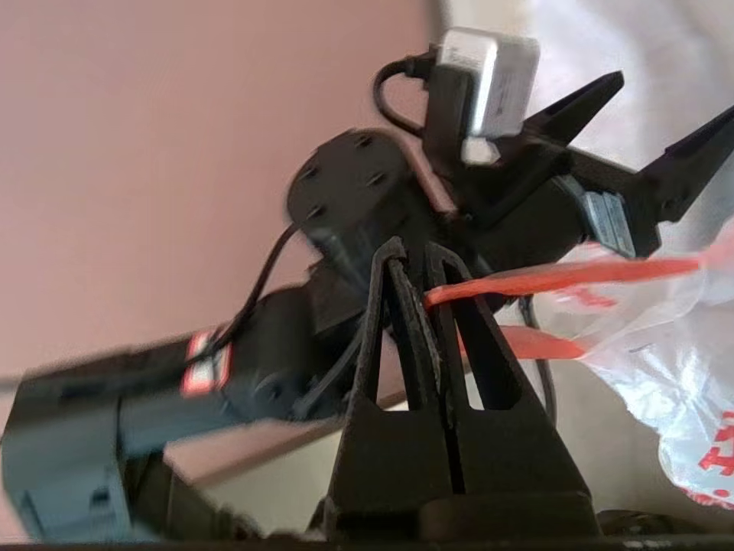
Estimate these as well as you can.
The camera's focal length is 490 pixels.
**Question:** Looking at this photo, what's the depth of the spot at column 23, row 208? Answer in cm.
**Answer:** Around 59.1 centimetres.

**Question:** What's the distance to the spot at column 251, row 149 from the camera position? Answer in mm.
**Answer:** 713 millimetres, roughly.

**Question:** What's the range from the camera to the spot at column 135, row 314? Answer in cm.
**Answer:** About 66.8 centimetres from the camera.

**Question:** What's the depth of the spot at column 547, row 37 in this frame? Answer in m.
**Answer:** I'd estimate 0.452 metres.

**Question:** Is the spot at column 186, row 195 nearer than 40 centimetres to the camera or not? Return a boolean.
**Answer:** false

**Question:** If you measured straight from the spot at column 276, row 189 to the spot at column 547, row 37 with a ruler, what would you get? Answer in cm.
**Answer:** About 42.8 centimetres.

